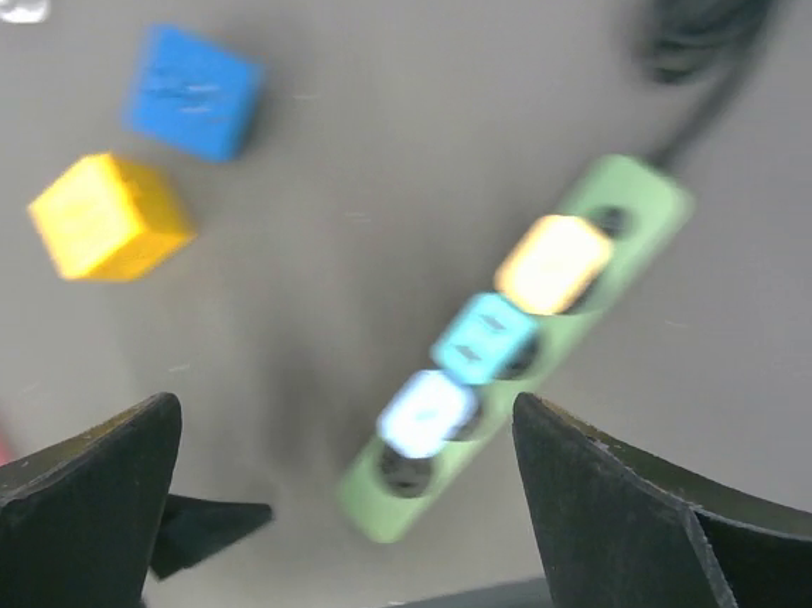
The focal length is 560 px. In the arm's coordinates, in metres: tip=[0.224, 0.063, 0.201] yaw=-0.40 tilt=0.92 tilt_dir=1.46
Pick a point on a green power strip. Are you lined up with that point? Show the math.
Green power strip: at (652, 204)
Where the gripper would land if lowered straight down: (436, 369)
Offset right in the picture ≈ 0.097 m
Offset up in the picture ≈ 0.081 m
Picture right, in the arm's axes = (cos(yaw), sin(yaw)) = (cos(-0.40), sin(-0.40)) = (0.921, -0.389)
Picture up, in the arm's axes = (-sin(yaw), cos(yaw)) = (0.389, 0.921)
Move = offset right * picture right + offset up * picture up = 0.097 * (0.921, -0.389) + 0.081 * (0.389, 0.921) = (0.121, 0.037) m
Target = tip + move = (0.224, 0.063) + (0.121, 0.037) = (0.345, 0.100) m
Distance to move = sqrt(0.121^2 + 0.037^2) = 0.127 m
Lined up (within 0.02 m)? 0.127 >= 0.02, so no
